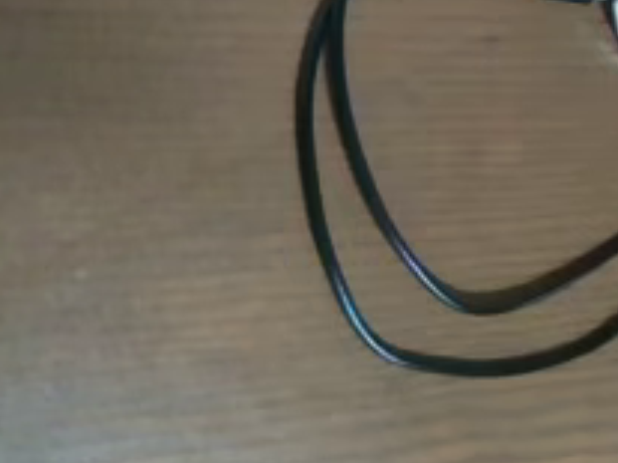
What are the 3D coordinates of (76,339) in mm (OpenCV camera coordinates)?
(-62, 30, 270)

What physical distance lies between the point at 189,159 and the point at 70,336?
6.0 cm

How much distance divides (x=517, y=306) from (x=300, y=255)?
0.259 ft

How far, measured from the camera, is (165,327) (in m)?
0.279

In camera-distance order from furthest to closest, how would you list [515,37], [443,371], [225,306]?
[515,37], [443,371], [225,306]

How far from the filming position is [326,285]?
0.977 feet

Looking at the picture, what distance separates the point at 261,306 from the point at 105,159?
0.059 meters

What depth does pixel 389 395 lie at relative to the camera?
30.1cm

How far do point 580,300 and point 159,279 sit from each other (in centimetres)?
14.6

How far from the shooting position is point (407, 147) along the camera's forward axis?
313 millimetres

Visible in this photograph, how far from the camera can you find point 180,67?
0.289 meters

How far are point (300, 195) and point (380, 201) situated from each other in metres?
0.026

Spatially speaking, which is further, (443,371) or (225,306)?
(443,371)

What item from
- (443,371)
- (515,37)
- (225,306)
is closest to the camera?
(225,306)

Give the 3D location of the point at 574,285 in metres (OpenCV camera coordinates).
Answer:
(0.093, 0.019, 0.332)

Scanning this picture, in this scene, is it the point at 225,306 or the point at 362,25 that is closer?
the point at 225,306

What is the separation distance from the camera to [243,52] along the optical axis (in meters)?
0.296

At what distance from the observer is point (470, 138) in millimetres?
322

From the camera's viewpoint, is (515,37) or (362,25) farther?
(515,37)

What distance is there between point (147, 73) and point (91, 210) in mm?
42

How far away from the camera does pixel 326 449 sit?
292 millimetres

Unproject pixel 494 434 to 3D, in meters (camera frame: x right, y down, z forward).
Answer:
(0.062, 0.068, 0.314)

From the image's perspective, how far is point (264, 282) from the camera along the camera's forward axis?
29.1 centimetres
